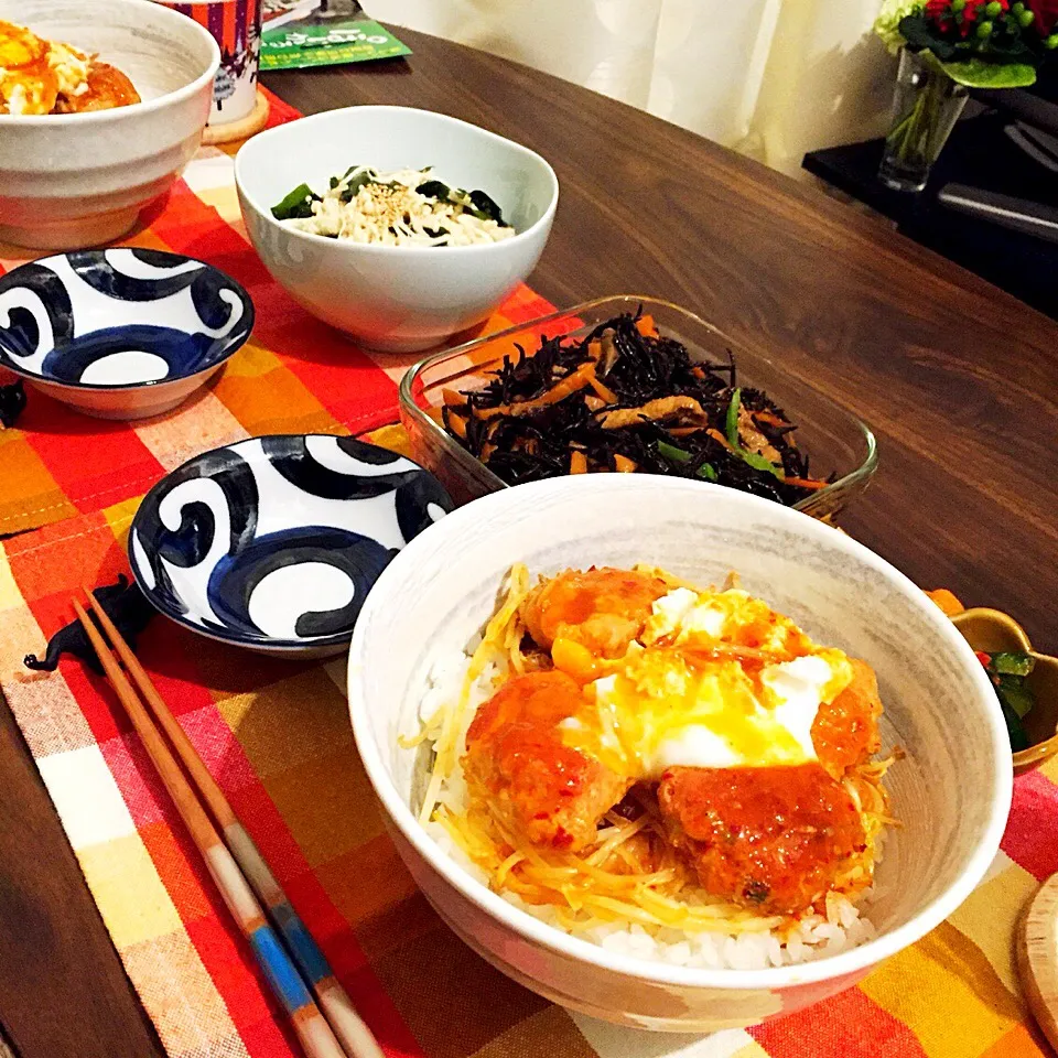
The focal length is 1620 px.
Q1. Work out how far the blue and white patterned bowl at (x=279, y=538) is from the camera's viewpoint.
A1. 53.4 centimeters, roughly.

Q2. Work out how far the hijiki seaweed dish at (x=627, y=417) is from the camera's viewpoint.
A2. 55.9 centimeters, roughly.

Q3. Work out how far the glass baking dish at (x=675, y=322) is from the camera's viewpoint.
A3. 62.4 centimeters, roughly.

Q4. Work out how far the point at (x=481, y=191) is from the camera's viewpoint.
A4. 69.1 centimeters, roughly.

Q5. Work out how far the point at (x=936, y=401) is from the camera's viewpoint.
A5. 66.2 centimeters, roughly.

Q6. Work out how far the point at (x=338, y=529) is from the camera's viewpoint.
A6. 53.9 centimeters, roughly.

